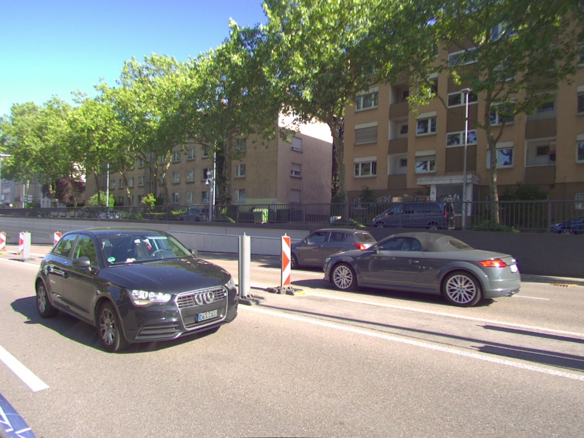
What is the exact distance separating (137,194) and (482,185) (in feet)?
157

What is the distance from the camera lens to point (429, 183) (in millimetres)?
24955

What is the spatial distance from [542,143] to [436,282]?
73.6ft

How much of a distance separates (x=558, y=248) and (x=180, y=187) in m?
43.5

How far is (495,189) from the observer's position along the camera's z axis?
1957 cm

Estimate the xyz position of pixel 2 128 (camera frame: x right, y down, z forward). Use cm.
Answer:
(-4472, -1357, 5490)

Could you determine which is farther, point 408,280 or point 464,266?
point 408,280

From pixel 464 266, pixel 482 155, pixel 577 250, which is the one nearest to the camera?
pixel 464 266

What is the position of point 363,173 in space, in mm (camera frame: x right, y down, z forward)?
(6026, -3727, 30863)

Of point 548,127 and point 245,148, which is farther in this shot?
point 245,148

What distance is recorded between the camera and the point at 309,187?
41.0 meters

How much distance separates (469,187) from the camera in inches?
920

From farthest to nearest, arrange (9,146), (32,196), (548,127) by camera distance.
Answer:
(32,196) → (9,146) → (548,127)

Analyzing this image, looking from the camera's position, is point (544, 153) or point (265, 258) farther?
point (544, 153)

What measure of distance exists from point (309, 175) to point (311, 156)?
2.18 metres

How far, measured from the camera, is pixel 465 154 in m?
25.6

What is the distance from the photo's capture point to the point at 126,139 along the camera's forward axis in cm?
3479

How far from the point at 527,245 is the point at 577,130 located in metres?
14.8

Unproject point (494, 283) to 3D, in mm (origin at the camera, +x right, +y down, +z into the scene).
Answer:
(3566, 1107, 6510)

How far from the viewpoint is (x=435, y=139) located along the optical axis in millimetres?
26763

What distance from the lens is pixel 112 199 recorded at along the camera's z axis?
61.3m

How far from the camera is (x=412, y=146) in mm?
27827

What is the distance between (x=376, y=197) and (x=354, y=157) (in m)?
4.03
